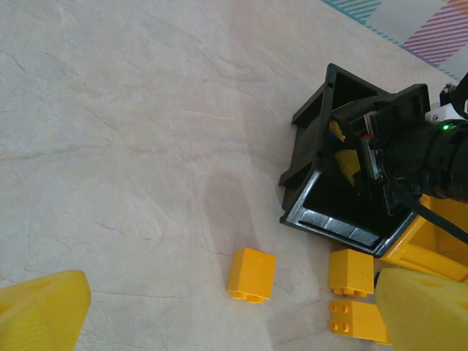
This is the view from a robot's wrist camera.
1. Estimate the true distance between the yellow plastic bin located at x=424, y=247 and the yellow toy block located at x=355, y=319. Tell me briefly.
Estimated: 0.167 metres.
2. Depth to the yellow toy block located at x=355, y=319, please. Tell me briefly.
Close to 0.266 metres.
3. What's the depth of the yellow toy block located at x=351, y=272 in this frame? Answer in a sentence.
That's 0.283 metres.
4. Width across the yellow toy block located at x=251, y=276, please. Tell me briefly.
Somewhere near 0.038 metres.
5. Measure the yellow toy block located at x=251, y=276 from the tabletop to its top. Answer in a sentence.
It's 0.032 metres tall.
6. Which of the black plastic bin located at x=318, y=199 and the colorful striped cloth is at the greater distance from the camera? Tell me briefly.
the colorful striped cloth
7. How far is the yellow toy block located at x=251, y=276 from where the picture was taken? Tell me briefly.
0.250 metres or so.
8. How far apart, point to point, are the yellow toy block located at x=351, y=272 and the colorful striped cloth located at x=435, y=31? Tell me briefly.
Just about 0.492 metres.
